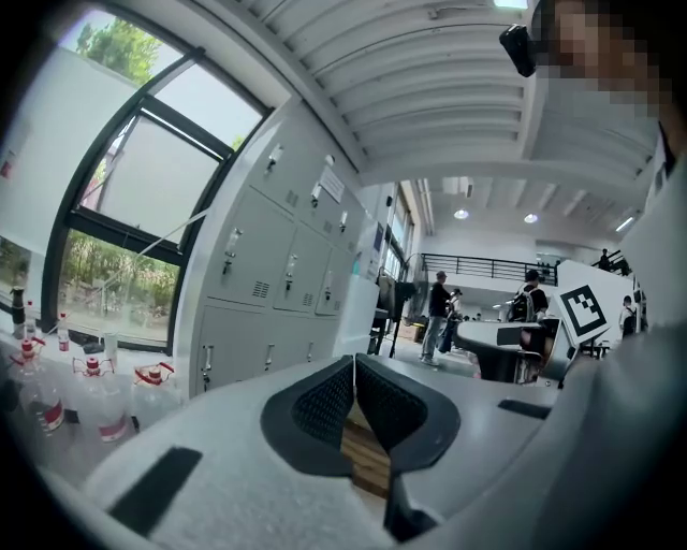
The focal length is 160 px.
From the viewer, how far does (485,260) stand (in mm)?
5258

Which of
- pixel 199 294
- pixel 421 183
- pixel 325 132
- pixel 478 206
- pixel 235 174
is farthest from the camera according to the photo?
pixel 478 206

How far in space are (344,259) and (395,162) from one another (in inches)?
58.06

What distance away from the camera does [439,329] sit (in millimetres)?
2608

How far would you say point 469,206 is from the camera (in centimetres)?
501.7

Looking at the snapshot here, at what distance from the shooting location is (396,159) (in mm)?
1672

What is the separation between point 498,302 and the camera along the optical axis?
209.85 inches

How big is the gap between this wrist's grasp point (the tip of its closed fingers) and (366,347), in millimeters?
1501

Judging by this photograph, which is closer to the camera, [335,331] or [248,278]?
[248,278]

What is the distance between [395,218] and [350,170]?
2754mm

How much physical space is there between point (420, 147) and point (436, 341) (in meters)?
2.945

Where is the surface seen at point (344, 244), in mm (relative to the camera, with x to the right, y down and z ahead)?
(-35, -218, 1115)

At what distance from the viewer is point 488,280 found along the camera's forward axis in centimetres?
515.6

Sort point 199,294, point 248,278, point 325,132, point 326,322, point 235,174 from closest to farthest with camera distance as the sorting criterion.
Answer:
point 199,294
point 248,278
point 235,174
point 326,322
point 325,132

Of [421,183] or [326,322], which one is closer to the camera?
[326,322]

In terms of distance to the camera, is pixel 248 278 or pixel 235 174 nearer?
pixel 248 278

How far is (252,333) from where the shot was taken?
0.617 m

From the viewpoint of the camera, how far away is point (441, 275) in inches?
110.96

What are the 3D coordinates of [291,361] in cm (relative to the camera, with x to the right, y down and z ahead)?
(-32.0, 47.7, 81.2)

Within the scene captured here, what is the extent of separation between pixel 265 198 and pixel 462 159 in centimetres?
187.1

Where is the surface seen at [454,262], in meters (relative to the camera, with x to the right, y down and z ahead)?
(4.255, -0.524, 5.877)

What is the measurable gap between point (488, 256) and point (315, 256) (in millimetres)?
7063

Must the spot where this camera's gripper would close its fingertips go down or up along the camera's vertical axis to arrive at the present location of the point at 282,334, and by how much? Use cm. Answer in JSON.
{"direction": "down", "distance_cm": 24.3}

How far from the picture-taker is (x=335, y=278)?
1076 mm

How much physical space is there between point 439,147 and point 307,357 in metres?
2.364

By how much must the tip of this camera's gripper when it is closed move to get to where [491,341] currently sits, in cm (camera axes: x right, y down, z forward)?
(14.4, 1.7, 2.4)

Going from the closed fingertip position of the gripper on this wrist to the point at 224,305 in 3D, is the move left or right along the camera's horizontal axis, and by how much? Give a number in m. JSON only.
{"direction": "left", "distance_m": 0.469}
